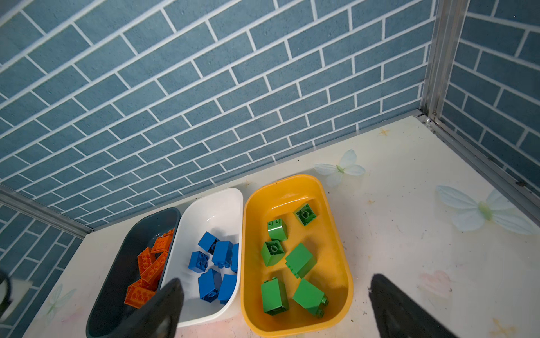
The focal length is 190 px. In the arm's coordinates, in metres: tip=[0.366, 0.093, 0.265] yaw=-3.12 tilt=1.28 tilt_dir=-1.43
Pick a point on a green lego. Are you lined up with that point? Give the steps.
Green lego: pixel (310, 297)
Where the gripper would land if it went straight down: below the picture
Offset right in the picture ~ -0.031 m
Offset up in the picture ~ 0.052 m
Picture right, in the arm's axes = (cos(yaw), sin(yaw)) = (cos(-3.12), sin(-3.12)) = (-1.000, -0.022)
Picture up, in the arm's axes = (-sin(yaw), cos(yaw)) = (0.022, -1.000)
Move = offset right * picture right + offset up * picture up = -0.031 * (-1.000, -0.022) + 0.052 * (0.022, -1.000) = (0.032, -0.051) m
Target = tip + move = (0.366, 0.093) + (0.032, -0.051) = (0.398, 0.042) m
Distance to move = sqrt(0.032**2 + (-0.051)**2) = 0.060 m
Lined up (within 0.02 m)? 0.060 >= 0.02, so no
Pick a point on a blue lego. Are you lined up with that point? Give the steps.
Blue lego: pixel (211, 278)
Where the gripper would land if it went straight down: below the picture
Offset right in the picture ~ -0.215 m
Offset up in the picture ~ 0.100 m
Picture right, in the arm's axes = (cos(yaw), sin(yaw)) = (cos(-3.12), sin(-3.12)) = (-1.000, -0.022)
Picture up, in the arm's axes = (-sin(yaw), cos(yaw)) = (0.022, -1.000)
Move = offset right * picture right + offset up * picture up = -0.215 * (-1.000, -0.022) + 0.100 * (0.022, -1.000) = (0.217, -0.095) m
Target = tip + move = (0.366, 0.093) + (0.217, -0.095) = (0.583, -0.002) m
Distance to move = sqrt(0.217**2 + (-0.095)**2) = 0.237 m
Lined up (within 0.02 m)? 0.237 >= 0.02, so no
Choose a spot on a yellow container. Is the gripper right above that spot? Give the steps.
Yellow container: pixel (278, 198)
Where the gripper would land if it went straight down: below the picture
Offset right in the picture ~ -0.078 m
Offset up in the picture ~ 0.245 m
Picture right, in the arm's axes = (cos(yaw), sin(yaw)) = (cos(-3.12), sin(-3.12)) = (-1.000, -0.022)
Picture up, in the arm's axes = (-sin(yaw), cos(yaw)) = (0.022, -1.000)
Move = offset right * picture right + offset up * picture up = -0.078 * (-1.000, -0.022) + 0.245 * (0.022, -1.000) = (0.083, -0.243) m
Target = tip + move = (0.366, 0.093) + (0.083, -0.243) = (0.449, -0.150) m
Distance to move = sqrt(0.083**2 + (-0.243)**2) = 0.257 m
Lined up (within 0.02 m)? 0.257 >= 0.02, so no
